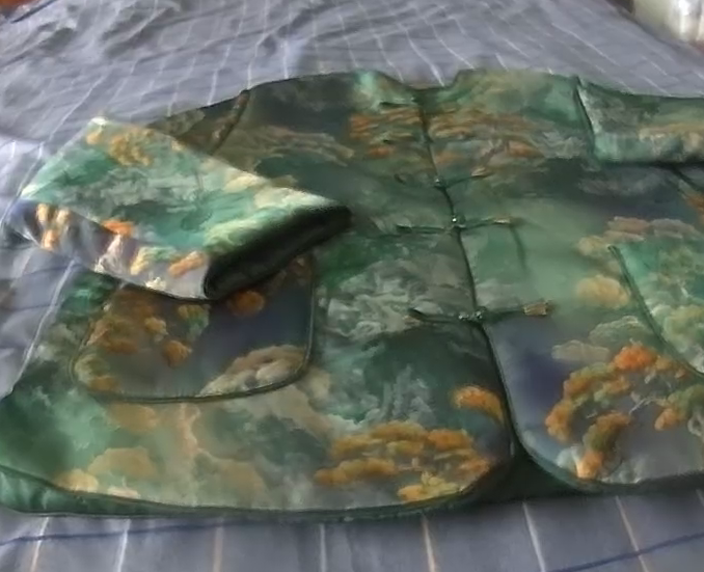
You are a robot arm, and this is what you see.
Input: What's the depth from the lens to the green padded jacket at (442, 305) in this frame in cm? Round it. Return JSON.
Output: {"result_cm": 39}
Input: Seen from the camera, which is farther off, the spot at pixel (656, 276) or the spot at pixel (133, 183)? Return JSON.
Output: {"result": "spot at pixel (133, 183)"}
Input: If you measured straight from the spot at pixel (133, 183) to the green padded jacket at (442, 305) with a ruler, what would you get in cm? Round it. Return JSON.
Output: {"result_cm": 26}
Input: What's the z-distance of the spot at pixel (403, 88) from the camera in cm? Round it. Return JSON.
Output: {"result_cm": 70}
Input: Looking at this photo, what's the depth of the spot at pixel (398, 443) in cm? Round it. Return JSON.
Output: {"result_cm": 30}
